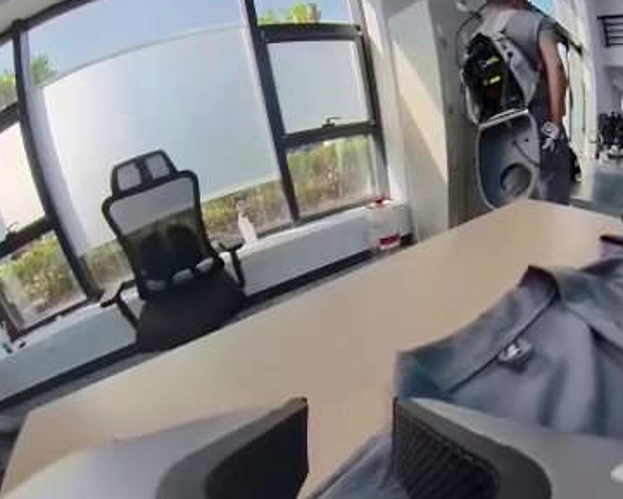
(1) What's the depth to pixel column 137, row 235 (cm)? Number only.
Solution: 125.8
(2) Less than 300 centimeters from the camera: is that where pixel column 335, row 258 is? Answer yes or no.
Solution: Yes
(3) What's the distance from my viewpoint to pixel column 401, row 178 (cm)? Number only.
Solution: 212.8
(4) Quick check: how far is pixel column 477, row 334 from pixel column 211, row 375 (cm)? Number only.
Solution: 25.3
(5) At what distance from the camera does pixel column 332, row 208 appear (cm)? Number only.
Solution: 226.6
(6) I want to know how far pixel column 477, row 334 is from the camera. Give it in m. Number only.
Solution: 0.190
